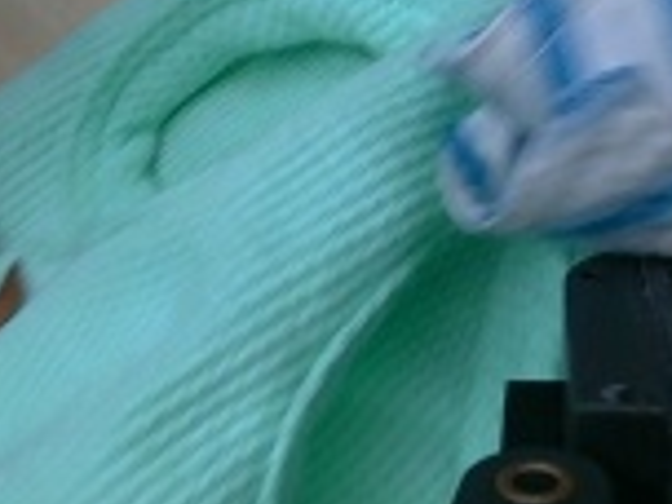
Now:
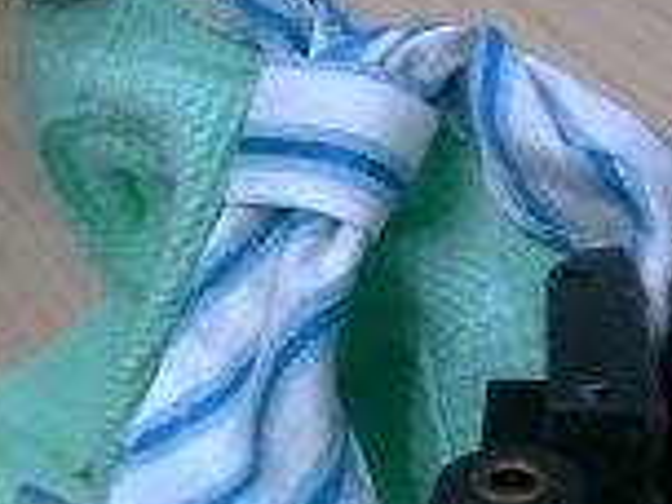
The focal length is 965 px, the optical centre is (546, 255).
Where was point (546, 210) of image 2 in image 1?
moved
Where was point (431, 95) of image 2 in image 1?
moved
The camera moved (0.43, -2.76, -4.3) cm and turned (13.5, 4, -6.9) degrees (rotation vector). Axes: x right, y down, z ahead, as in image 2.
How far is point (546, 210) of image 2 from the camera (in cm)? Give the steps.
In image 1: it moved, so can't triangulate
Estimated depth ≈ 10.8 cm
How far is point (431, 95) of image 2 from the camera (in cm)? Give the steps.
In image 1: it moved, so can't triangulate
Estimated depth ≈ 10.6 cm
